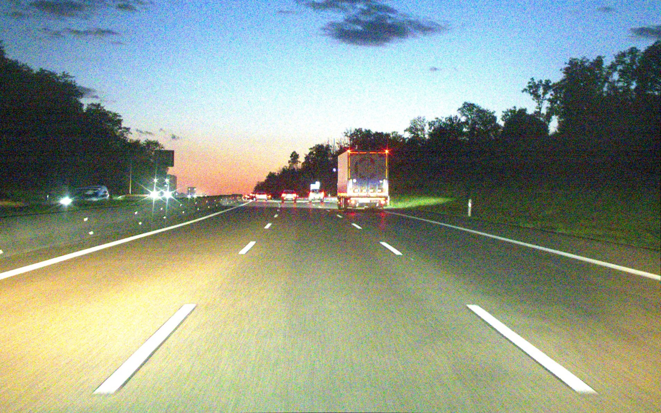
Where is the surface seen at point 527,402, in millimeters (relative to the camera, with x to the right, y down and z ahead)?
(1346, 1347, 7981)

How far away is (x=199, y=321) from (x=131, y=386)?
3963 millimetres

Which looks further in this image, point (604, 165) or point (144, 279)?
point (604, 165)

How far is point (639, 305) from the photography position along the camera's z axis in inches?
561

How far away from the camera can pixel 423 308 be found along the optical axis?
13813 millimetres

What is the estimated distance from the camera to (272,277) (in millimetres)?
17845

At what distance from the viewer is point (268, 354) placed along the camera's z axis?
1010cm

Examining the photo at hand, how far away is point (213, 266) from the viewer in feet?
66.2

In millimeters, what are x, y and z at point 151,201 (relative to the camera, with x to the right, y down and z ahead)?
(-6947, -39, 46403)

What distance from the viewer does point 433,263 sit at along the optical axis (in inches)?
832

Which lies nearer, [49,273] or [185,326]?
[185,326]

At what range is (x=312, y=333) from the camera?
455 inches

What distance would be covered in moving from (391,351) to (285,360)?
1.07 meters

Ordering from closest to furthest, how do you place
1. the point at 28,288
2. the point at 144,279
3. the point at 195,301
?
the point at 195,301
the point at 28,288
the point at 144,279

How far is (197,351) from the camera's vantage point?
10349 mm

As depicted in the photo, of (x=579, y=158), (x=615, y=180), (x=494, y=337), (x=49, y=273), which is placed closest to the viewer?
(x=494, y=337)

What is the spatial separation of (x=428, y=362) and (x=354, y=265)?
10.8 meters

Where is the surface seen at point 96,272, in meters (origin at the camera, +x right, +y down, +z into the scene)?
(-3.76, 1.13, 19.17)

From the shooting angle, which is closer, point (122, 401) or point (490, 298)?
point (122, 401)

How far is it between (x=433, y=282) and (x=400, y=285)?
2.95ft

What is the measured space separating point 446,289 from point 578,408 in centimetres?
836

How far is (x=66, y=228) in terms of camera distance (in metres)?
29.9

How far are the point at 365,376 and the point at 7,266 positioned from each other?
12.5 meters
